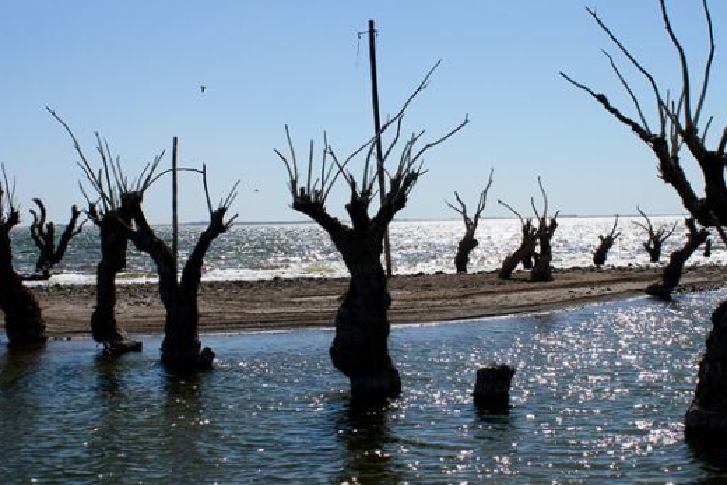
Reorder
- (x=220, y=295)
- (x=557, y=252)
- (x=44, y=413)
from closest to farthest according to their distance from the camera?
(x=44, y=413) < (x=220, y=295) < (x=557, y=252)

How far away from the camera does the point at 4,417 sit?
47.9 feet

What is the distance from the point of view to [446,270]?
48.6 metres

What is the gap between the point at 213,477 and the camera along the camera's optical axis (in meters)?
11.4

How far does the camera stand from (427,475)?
1122cm

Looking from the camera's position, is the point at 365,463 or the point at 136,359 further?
the point at 136,359

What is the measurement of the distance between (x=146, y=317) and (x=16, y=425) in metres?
12.3

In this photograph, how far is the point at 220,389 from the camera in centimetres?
1663

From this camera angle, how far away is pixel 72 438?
43.8ft

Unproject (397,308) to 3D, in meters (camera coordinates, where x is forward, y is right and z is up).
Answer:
(27.42, 1.02, -1.95)

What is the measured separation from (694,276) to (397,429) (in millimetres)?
31548

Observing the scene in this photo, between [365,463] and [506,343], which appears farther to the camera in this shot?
[506,343]

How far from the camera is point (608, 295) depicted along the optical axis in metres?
31.7

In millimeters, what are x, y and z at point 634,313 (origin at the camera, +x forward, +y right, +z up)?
(27248, 8026, -2117)

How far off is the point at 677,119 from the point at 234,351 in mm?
12833

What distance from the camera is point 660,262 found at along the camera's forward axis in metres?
56.5

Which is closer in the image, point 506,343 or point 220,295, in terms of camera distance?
point 506,343

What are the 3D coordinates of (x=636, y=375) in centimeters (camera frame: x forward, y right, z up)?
(1739, 518, -252)

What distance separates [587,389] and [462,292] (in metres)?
15.3

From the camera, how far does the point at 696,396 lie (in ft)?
40.3

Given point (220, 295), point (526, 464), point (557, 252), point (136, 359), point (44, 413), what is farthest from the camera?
point (557, 252)

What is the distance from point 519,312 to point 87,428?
1604 cm

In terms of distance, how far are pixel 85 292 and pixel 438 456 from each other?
25.2 m
